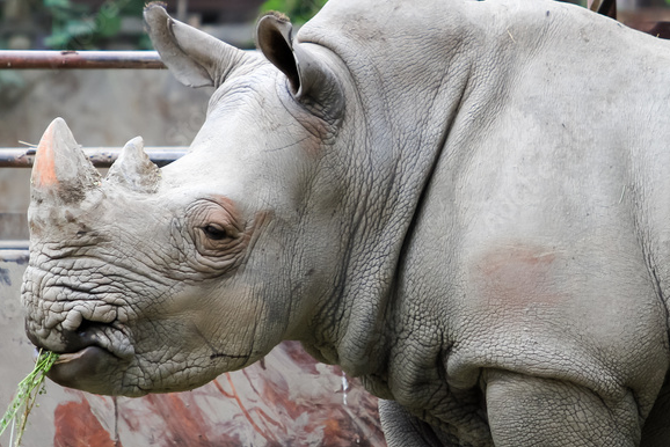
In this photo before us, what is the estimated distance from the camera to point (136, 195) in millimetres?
5807

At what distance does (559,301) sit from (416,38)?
1034 millimetres

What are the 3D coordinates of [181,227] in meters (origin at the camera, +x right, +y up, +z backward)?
(-0.38, -0.01, -5.76)

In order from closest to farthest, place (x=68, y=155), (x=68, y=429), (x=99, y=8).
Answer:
(x=68, y=155)
(x=68, y=429)
(x=99, y=8)

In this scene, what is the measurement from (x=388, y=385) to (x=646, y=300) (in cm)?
104

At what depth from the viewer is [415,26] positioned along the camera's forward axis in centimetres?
645

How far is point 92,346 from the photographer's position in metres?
5.69

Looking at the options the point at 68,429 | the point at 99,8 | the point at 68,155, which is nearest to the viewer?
the point at 68,155

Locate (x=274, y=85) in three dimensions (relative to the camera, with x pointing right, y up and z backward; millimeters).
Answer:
(-165, 375, -6206)

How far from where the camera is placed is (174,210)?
576 cm

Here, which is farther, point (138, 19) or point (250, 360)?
point (138, 19)

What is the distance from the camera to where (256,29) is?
5745 mm

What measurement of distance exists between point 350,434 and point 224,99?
2372 millimetres

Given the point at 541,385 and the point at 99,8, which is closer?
the point at 541,385

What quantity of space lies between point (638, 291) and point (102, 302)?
53.6 inches

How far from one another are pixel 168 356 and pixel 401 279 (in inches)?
30.4

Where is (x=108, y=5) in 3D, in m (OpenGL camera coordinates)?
(-2.21, 2.14, -22.43)

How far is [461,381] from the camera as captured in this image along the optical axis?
20.3ft

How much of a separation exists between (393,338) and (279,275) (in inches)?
19.3

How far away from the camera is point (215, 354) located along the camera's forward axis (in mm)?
5909

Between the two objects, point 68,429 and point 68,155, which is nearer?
point 68,155

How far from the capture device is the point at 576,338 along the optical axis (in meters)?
5.78

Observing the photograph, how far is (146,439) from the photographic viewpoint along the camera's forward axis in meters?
8.45
